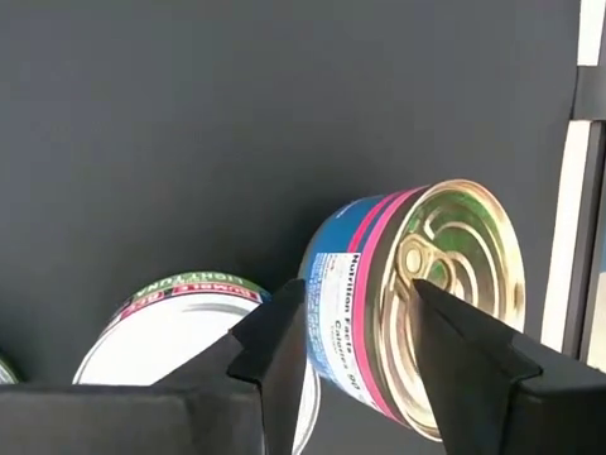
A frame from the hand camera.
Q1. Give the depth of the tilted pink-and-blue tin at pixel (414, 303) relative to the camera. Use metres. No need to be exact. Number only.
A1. 0.10

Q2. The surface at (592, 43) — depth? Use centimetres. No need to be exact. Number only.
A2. 19

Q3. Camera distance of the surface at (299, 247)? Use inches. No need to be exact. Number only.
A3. 7

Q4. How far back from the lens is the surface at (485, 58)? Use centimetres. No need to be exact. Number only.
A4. 18

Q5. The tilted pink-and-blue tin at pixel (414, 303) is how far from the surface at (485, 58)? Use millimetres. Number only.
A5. 136

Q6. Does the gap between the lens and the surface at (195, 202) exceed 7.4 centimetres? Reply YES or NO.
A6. YES

